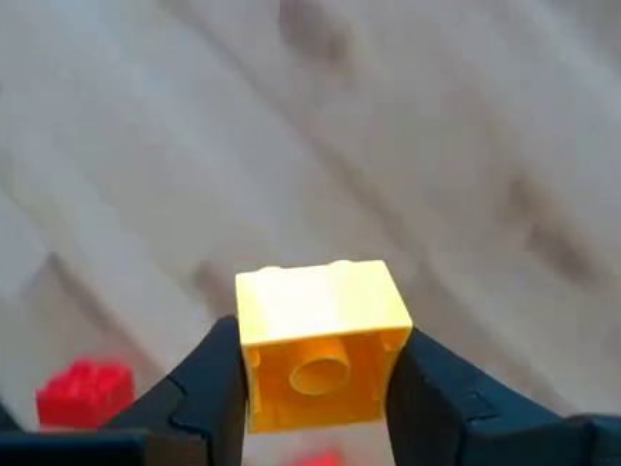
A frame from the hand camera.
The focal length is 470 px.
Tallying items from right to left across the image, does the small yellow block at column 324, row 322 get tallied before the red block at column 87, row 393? yes
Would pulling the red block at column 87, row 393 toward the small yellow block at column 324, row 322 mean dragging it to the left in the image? no
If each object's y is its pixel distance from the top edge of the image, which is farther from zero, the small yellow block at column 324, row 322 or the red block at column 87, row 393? the red block
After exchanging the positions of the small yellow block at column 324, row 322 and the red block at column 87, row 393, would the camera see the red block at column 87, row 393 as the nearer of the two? yes
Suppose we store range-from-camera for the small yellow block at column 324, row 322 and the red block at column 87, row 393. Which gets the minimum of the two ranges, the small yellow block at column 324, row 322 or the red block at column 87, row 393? the small yellow block
